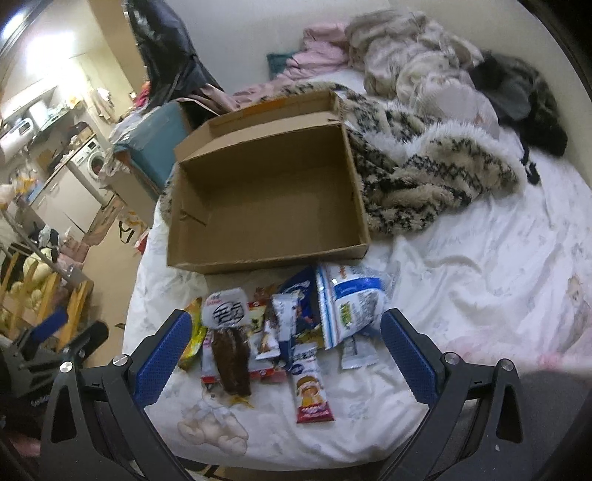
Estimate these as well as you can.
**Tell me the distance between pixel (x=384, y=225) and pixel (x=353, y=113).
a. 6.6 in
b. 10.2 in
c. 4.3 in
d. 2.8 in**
b

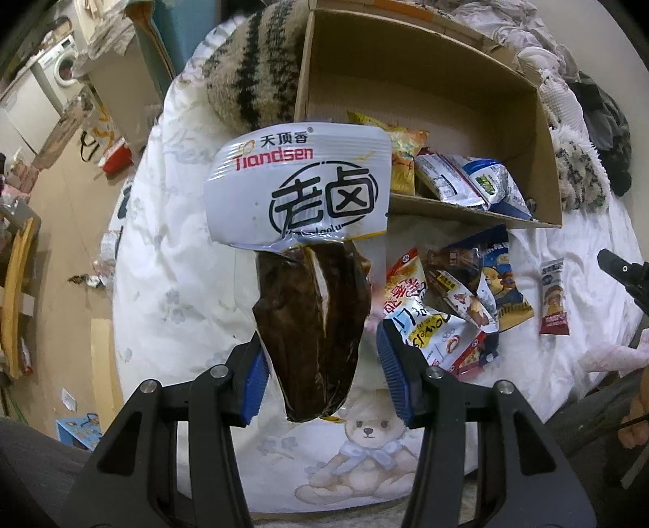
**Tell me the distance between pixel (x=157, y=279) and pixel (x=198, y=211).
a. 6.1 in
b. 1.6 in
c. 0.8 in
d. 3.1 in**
d

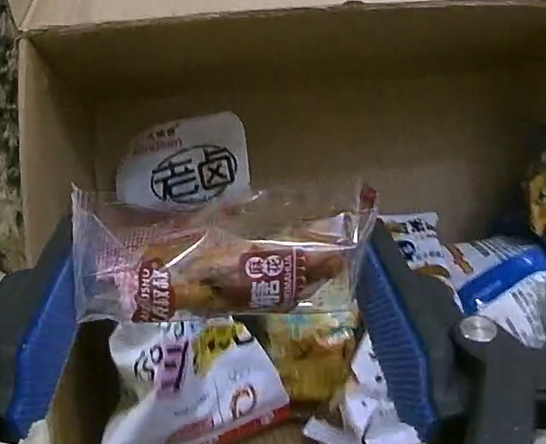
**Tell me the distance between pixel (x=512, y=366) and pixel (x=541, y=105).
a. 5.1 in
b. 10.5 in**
b

